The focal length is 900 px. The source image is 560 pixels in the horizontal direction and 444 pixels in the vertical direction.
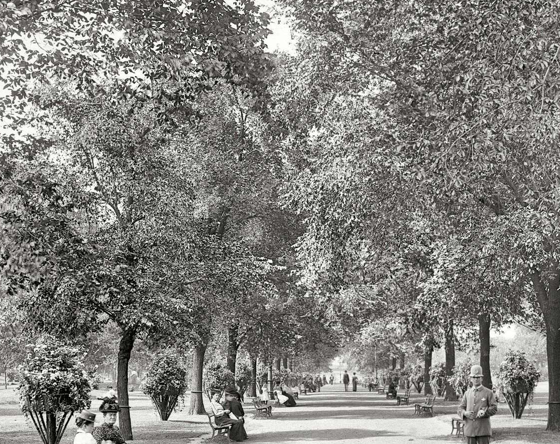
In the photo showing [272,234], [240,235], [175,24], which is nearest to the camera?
[175,24]

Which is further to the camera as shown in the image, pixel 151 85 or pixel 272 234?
pixel 272 234

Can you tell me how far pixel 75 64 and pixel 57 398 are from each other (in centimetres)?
833

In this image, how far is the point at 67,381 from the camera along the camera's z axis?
63.6 ft

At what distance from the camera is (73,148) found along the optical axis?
22.8 metres

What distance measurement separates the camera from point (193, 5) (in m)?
12.8

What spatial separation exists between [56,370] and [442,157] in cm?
1063

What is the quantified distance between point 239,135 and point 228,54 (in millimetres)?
23470

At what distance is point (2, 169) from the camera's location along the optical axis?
14.2 m

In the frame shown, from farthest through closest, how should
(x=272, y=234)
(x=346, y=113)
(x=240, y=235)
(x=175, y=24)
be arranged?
(x=272, y=234) > (x=240, y=235) > (x=346, y=113) > (x=175, y=24)

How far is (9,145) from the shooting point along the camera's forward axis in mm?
14546

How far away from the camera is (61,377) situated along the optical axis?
63.5 ft

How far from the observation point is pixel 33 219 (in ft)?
44.6

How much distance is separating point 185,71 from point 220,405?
46.6ft

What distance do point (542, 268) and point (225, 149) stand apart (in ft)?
46.6

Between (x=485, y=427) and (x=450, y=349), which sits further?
(x=450, y=349)

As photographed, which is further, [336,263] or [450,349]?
[450,349]

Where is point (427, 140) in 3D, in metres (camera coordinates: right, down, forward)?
(2.20, -1.22, 13.34)

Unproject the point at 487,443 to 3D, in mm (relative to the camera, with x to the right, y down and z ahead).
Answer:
(3313, 3543, 14208)

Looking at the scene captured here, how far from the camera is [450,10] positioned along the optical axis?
13199mm

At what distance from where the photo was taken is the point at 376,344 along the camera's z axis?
189ft

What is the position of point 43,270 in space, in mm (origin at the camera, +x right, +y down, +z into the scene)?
(-3403, 696, 13252)

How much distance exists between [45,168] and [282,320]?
796 inches
